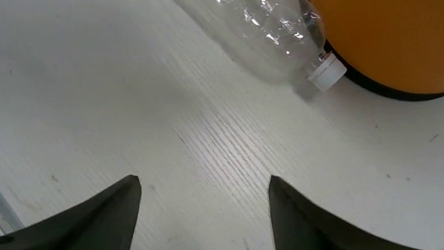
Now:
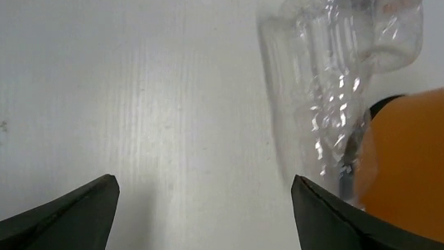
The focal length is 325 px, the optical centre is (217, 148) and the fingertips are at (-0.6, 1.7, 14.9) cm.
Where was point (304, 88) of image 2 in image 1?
[216, 2]
